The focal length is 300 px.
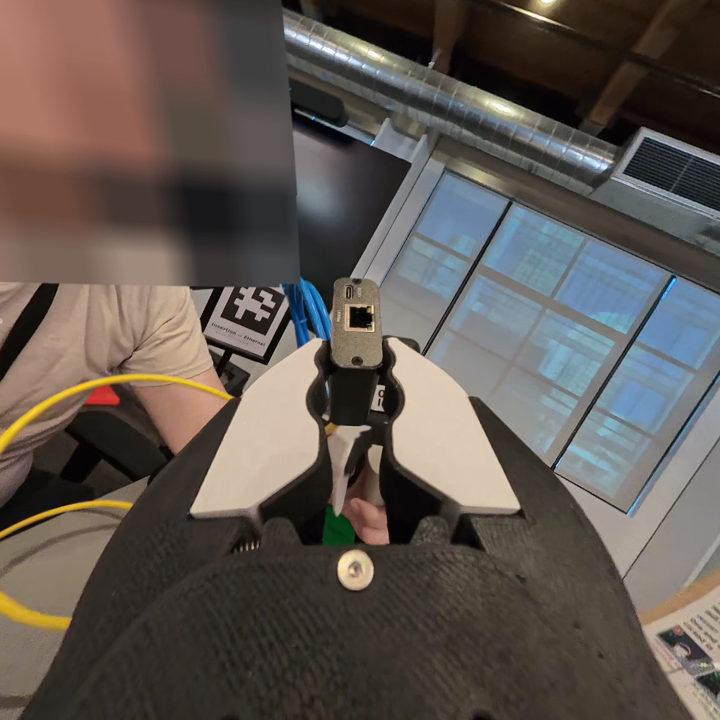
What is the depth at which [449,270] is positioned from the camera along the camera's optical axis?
2.976 meters

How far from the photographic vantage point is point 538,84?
2419 mm

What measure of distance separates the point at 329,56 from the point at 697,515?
4.593 metres

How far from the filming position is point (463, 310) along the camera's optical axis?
296.0 cm

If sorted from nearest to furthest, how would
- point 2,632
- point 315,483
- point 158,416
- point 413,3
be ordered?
1. point 315,483
2. point 2,632
3. point 158,416
4. point 413,3

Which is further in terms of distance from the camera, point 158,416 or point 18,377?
point 158,416

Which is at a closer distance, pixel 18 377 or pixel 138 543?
pixel 138 543

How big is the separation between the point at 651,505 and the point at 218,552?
3.824 metres

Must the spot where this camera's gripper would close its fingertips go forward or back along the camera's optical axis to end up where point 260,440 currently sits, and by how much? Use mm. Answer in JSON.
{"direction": "back", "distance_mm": 66}

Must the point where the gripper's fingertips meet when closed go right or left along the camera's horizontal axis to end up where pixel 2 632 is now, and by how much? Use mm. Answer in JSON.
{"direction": "left", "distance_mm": 253}

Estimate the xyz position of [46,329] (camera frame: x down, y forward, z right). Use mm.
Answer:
(-32, 315, -327)

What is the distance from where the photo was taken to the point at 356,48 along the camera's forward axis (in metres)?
2.261

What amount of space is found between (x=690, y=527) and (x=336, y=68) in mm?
4548

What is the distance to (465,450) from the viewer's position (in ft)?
0.250

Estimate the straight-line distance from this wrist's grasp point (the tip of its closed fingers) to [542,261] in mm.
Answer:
3325

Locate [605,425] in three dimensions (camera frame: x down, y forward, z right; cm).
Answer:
(59.5, 276.4, 224.9)

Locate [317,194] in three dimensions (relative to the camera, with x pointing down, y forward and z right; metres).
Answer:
(-0.847, 1.541, -0.219)

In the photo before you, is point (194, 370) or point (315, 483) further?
point (194, 370)

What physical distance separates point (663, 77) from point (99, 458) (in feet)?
9.634

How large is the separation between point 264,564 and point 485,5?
9.223 feet

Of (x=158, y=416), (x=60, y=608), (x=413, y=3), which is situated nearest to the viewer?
(x=60, y=608)

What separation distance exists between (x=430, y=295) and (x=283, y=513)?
3.097 metres

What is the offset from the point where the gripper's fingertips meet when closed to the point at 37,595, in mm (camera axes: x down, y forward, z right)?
(196, 97, -257)

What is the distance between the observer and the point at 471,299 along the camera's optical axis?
2949 millimetres

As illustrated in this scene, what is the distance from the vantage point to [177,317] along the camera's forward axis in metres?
0.410

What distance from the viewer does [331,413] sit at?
0.140m

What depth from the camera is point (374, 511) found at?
0.247 m
